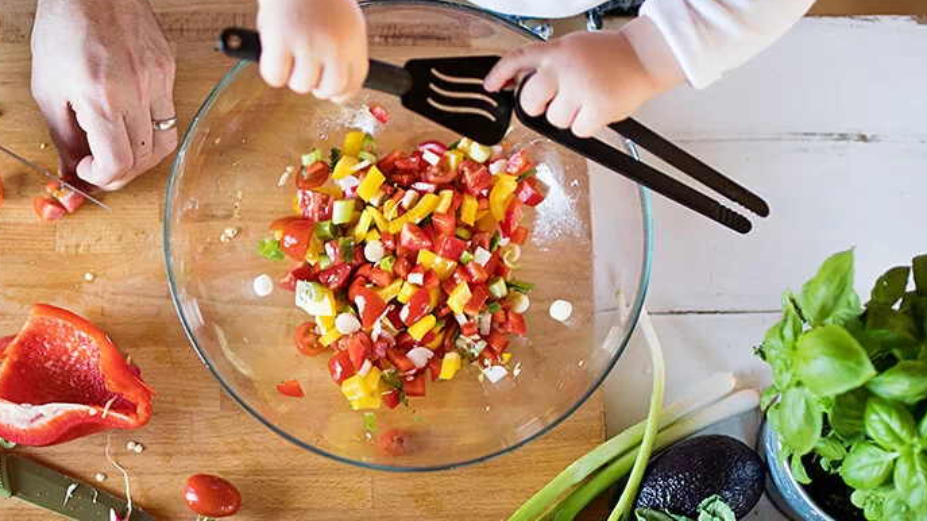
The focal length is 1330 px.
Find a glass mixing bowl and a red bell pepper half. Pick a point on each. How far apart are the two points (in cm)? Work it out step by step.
Glass mixing bowl: at (262, 327), depth ~ 79.9 cm
Red bell pepper half: at (62, 384), depth ~ 79.6 cm
Difference across the image ~ 12.4 cm
Depth difference = 79.9 - 79.6 = 0.3 cm
Distance = sqrt(difference across the image**2 + depth difference**2) = sqrt(12.4**2 + 0.3**2) = 12.4 cm
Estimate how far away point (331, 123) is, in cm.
81.4
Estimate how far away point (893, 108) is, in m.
0.846
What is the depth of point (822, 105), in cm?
84.7
